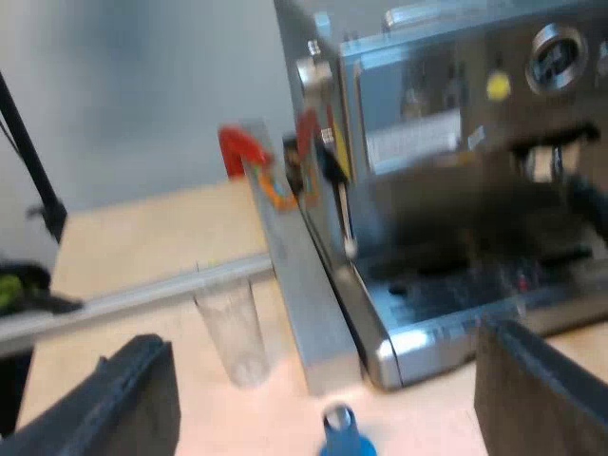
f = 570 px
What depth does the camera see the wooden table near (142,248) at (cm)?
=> roughly 78.7cm
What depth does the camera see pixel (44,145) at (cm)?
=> roughly 132.9cm
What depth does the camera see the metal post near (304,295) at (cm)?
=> roughly 58.6cm
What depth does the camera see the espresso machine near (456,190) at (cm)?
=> roughly 58.3cm
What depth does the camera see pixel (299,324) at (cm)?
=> roughly 55.4cm
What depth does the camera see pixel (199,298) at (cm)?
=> roughly 52.4cm
